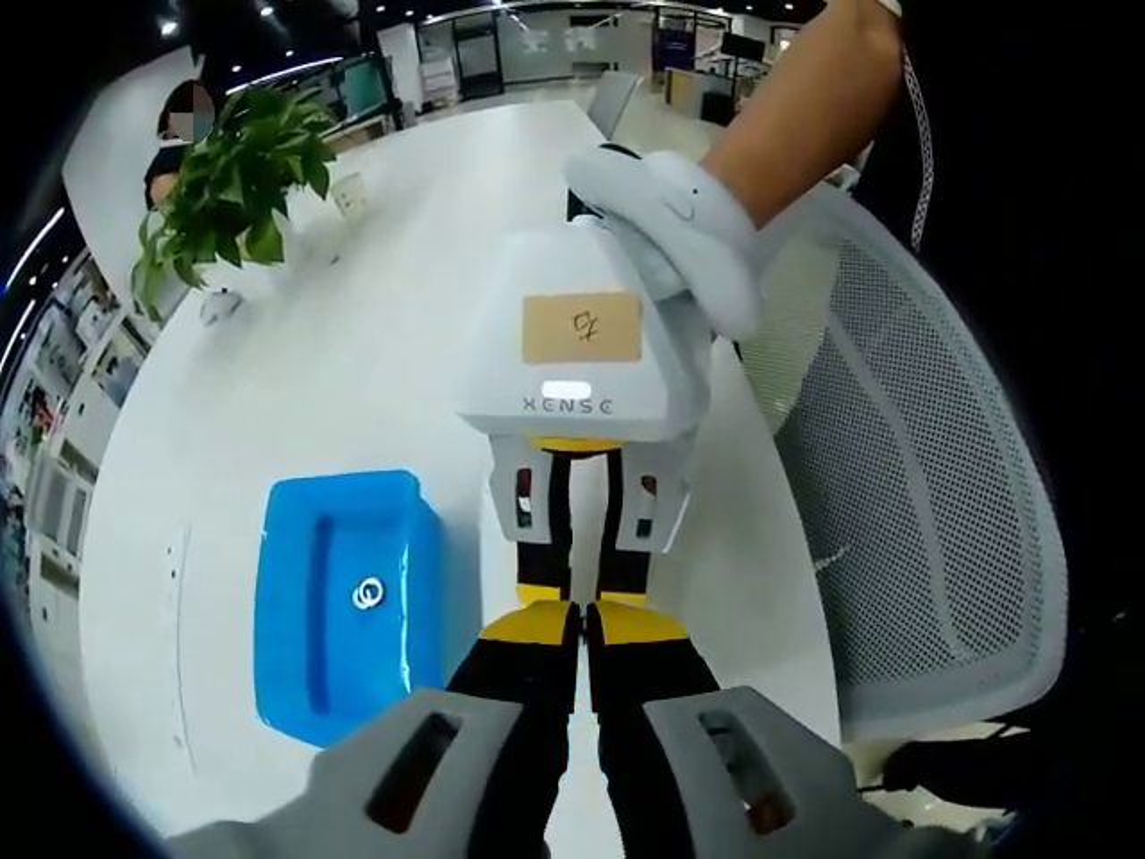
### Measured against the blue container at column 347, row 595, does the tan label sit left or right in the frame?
right

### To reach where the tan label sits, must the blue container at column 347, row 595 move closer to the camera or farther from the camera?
closer

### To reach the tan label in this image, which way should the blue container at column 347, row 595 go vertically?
up

